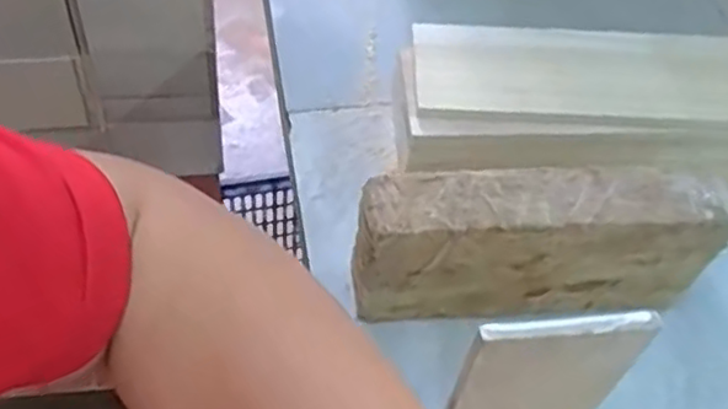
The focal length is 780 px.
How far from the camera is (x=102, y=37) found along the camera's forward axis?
0.703 meters

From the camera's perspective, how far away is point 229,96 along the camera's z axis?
63.98 inches

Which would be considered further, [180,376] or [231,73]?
[231,73]

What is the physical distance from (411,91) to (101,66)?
341 mm

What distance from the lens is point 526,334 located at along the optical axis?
37.2 centimetres

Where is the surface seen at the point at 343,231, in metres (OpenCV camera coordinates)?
(-0.015, 0.019, 0.540)

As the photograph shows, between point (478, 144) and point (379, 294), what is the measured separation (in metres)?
0.139

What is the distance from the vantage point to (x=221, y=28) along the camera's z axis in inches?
68.04

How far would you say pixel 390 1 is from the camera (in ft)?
2.322

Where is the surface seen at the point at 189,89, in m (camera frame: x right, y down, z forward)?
(-0.175, -0.116, 0.772)

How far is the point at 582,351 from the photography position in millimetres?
397

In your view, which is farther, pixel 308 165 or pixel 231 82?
pixel 231 82

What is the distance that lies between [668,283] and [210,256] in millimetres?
335

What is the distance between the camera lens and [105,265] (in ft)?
0.797

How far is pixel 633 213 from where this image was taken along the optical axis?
1.453ft

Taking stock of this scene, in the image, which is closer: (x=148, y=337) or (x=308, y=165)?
(x=148, y=337)

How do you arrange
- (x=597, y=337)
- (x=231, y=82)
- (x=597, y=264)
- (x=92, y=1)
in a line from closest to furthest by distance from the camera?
(x=597, y=337) < (x=597, y=264) < (x=92, y=1) < (x=231, y=82)

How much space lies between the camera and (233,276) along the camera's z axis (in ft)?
0.839

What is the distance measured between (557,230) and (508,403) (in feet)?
0.329

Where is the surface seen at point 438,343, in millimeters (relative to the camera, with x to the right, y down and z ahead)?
(47, 89, 496)

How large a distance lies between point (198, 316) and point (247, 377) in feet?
0.087

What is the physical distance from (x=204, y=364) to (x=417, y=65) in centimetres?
36.6

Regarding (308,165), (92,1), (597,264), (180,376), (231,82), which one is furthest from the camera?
(231,82)
